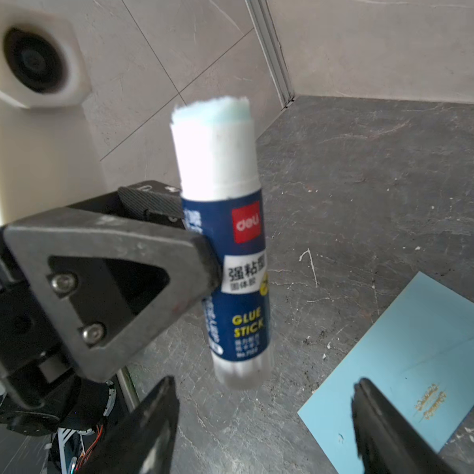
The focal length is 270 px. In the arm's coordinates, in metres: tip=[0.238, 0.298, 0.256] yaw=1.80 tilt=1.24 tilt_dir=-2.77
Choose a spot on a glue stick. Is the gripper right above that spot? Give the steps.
Glue stick: pixel (212, 127)
Going straight down, the gripper lands at: (358, 457)
Gap right in the picture ≈ 0.016 m, ignoring height (the point only appears left of the landing spot because of the viewpoint)
Gap up in the picture ≈ 0.038 m
Picture right, in the arm's axes = (cos(yaw), sin(yaw)) = (cos(1.80), sin(1.80)) = (-0.227, 0.974)
Picture up, in the arm's axes = (-sin(yaw), cos(yaw)) = (-0.974, -0.227)
Move = gap right × picture right + gap up × picture up = 0.016 × (-0.227, 0.974) + 0.038 × (-0.974, -0.227) = (-0.041, 0.007) m
New position = tip + move = (0.238, 0.298) + (-0.041, 0.007) = (0.197, 0.305) m
Distance to move = √((-0.041)² + 0.007²) = 0.042 m
Lined up (within 0.02 m)? 0.042 ≥ 0.02, so no
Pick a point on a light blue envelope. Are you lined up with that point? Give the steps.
Light blue envelope: pixel (436, 348)
Going straight down, the gripper lands at: (358, 457)
Gap right in the picture ≈ 0.103 m
Gap up in the picture ≈ 0.082 m
Picture right, in the arm's axes = (cos(yaw), sin(yaw)) = (cos(1.80), sin(1.80)) = (-0.227, 0.974)
Picture up, in the arm's axes = (-sin(yaw), cos(yaw)) = (-0.974, -0.227)
Move = gap right × picture right + gap up × picture up = 0.103 × (-0.227, 0.974) + 0.082 × (-0.974, -0.227) = (-0.103, 0.082) m
New position = tip + move = (0.238, 0.298) + (-0.103, 0.082) = (0.135, 0.380) m
Distance to move = √((-0.103)² + 0.082²) = 0.132 m
Lined up (within 0.02 m)? 0.132 ≥ 0.02, so no
